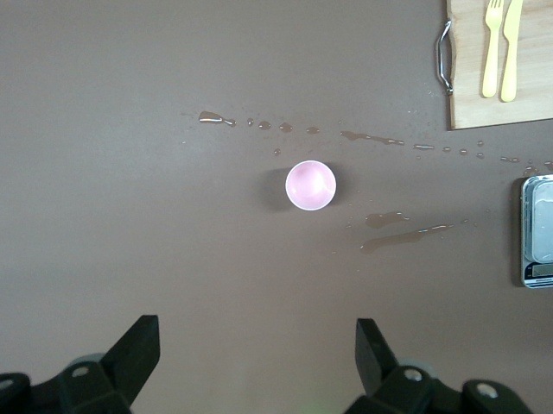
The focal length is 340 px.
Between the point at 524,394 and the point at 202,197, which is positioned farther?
the point at 524,394

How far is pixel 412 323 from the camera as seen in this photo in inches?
25.03

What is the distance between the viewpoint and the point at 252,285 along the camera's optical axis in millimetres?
628

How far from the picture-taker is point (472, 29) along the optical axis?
0.536 m

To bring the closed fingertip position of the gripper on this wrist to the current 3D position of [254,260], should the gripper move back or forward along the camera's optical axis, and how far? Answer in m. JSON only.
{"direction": "forward", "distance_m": 0.456}

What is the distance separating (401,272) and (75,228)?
23.93 inches

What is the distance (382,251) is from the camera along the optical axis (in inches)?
24.18

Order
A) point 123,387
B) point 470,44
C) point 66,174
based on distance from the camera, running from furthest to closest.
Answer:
point 66,174
point 470,44
point 123,387

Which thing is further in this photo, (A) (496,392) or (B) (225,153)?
(B) (225,153)

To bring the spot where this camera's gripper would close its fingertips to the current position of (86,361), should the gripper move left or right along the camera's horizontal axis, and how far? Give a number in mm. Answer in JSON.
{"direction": "left", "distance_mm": 63}

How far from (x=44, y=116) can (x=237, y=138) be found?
1.114ft

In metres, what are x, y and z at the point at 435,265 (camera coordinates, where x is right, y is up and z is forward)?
(0.288, -0.101, 0.617)

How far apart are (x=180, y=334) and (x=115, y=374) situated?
0.576 metres

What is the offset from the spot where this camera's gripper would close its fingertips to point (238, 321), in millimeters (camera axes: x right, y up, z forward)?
(-68, -150, 475)

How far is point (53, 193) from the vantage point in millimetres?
603

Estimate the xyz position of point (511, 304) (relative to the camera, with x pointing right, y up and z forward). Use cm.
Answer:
(43.8, -17.7, 62.6)

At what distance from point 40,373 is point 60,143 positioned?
1.502ft

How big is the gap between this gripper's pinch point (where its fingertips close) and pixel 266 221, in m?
0.446

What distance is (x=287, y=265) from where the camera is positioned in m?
0.621

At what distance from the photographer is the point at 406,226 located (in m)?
0.606

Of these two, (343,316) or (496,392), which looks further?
(343,316)

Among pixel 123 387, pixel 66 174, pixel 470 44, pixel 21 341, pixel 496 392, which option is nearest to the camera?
pixel 496 392

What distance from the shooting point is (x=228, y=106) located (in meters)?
0.575

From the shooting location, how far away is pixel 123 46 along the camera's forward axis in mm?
560

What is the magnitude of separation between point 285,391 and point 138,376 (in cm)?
61.0

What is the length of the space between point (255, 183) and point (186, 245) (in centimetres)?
17.2

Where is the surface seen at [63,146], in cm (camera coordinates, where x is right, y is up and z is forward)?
(-38.3, 11.5, 58.9)
